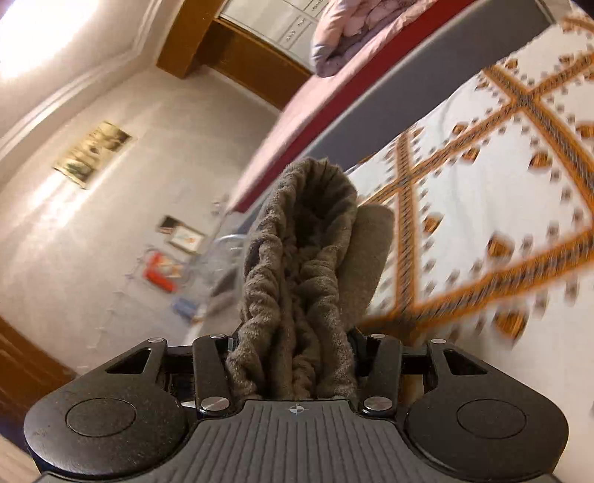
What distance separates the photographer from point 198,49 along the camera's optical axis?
10.484ft

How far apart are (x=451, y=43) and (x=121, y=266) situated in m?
2.727

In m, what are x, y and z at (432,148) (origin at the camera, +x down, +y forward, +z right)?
(-0.139, 0.304, 0.173)

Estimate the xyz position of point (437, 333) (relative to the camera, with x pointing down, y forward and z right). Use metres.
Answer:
(0.058, 0.186, 0.106)

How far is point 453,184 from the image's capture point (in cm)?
24.6

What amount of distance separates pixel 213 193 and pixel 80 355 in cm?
219.5

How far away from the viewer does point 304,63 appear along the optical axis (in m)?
3.064

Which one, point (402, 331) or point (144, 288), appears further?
point (144, 288)

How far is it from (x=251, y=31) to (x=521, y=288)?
4.093 metres

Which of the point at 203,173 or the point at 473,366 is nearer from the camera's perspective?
the point at 473,366

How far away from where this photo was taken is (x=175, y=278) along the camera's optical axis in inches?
89.99

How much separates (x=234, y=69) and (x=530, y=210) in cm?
459.9

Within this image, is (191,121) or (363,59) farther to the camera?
(191,121)

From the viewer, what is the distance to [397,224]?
30.0cm

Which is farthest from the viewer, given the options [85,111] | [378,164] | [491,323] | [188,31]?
[188,31]

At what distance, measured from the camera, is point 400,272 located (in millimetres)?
256

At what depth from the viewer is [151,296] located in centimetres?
224.3

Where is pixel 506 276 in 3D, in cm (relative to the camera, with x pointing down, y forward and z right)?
(1.4, 15.4, 14.8)

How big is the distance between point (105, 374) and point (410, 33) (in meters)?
1.021

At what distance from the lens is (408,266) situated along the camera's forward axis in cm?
25.1

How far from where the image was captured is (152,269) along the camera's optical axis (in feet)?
7.297

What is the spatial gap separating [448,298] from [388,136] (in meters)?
0.859

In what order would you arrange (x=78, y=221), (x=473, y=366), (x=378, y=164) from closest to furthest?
1. (x=473, y=366)
2. (x=378, y=164)
3. (x=78, y=221)
